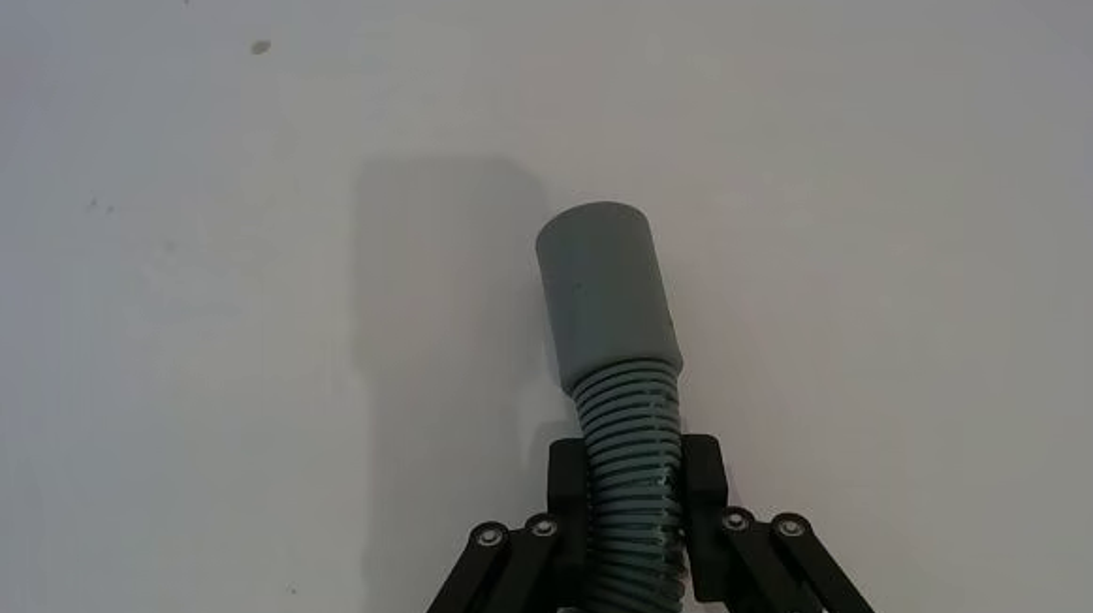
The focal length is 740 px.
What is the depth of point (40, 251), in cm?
20.0
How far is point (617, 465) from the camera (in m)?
0.164
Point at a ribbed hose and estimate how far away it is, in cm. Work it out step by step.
Position in the image: (625, 399)
Opposite edges: (589, 490), (673, 486)
Span in the image = sqrt((673 - 589)^2 + (490 - 486)^2) = 84 px
Physical span ≈ 1.9 cm
Depth = focal length * physical span / span in the image = 740 * 1.9 / 84 = 16.7 cm
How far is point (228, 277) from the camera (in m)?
0.203
